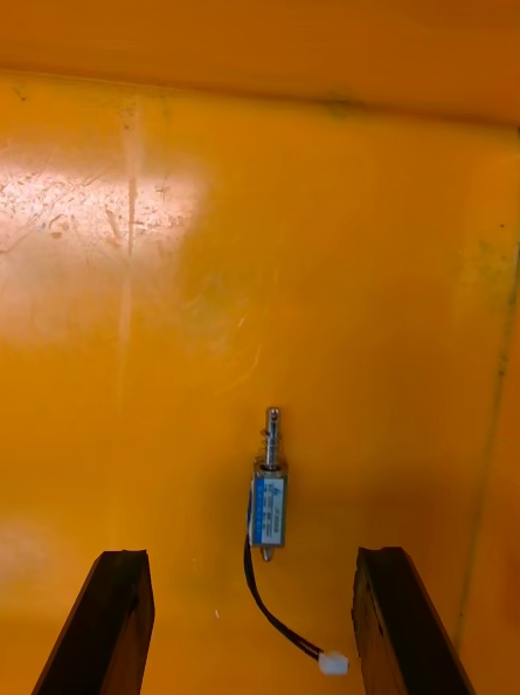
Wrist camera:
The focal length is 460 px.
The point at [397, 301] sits 181 millimeters from the camera.
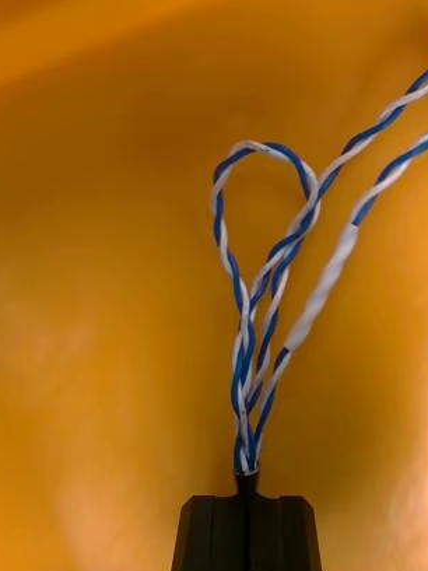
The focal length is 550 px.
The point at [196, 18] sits 92 millimeters from the camera.
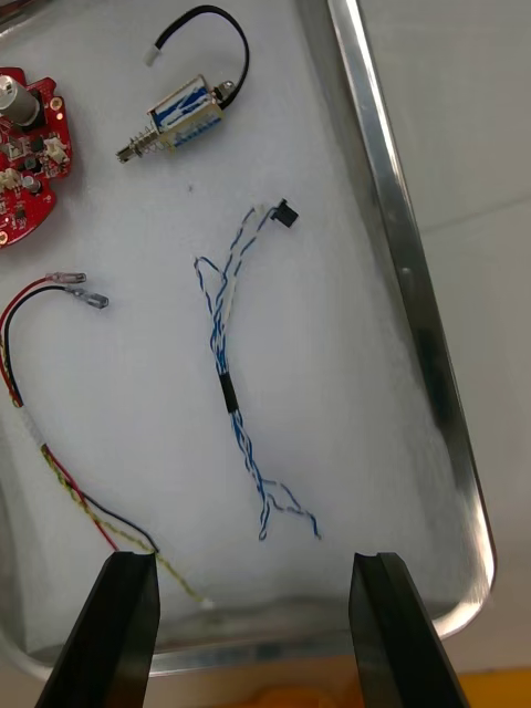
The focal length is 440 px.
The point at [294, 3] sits 190 millimeters from the camera.
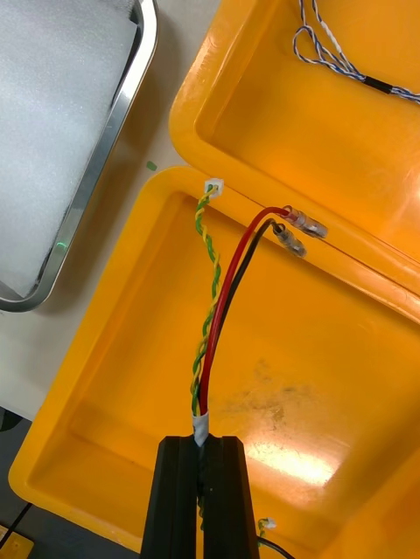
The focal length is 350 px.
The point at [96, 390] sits 325 millimeters from the camera.
